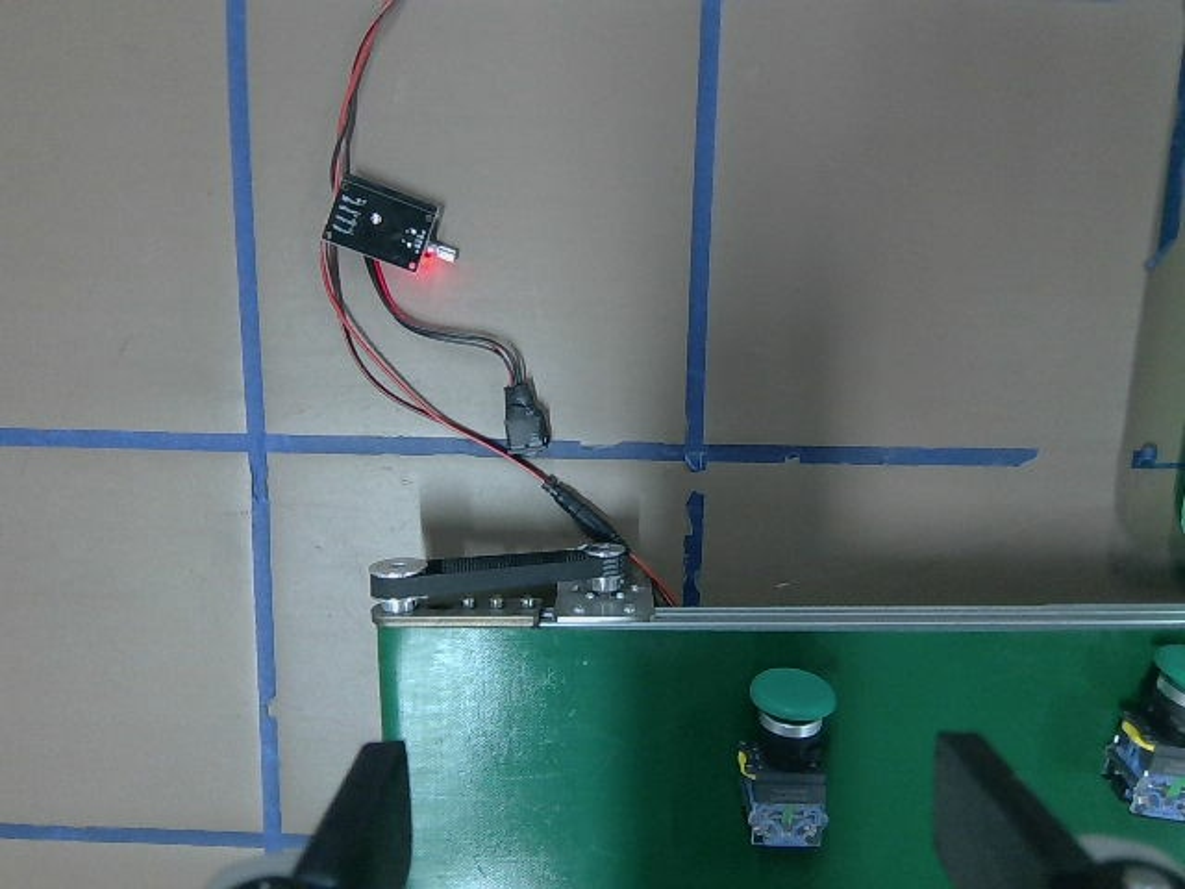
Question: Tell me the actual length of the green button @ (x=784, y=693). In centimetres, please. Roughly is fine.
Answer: I make the green button @ (x=784, y=693) about 4 centimetres.

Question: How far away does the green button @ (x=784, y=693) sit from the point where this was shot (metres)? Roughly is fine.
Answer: Somewhere near 0.40 metres.

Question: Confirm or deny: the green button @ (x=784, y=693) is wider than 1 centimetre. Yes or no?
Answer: Yes.

